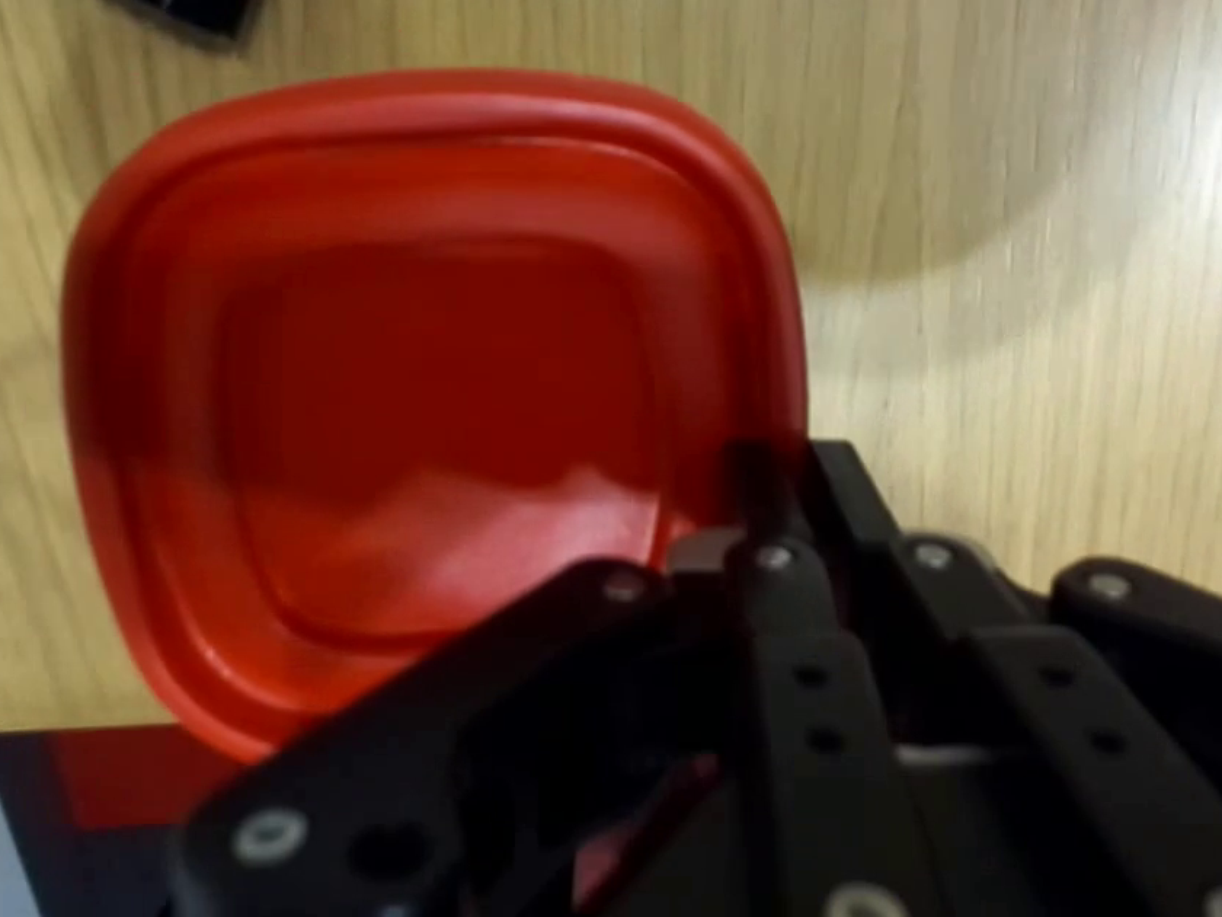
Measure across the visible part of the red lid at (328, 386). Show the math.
Physical size: about 12.0 cm
Opposite edges: (83, 505), (760, 179)
Size in pixels = sqrt((760 - 83)^2 + (505 - 179)^2) = 751 px
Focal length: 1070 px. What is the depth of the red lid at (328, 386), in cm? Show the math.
Depth = focal length * physical size / size in pixels = 1070 * 12.0 / 751 = 17.1 cm
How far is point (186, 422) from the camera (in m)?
0.182
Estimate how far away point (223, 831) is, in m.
0.084
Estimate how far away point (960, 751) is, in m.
0.099
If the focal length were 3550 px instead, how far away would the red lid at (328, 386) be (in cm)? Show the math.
Depth = focal length * physical size / size in pixels = 3550 * 12.0 / 751 = 56.7 cm
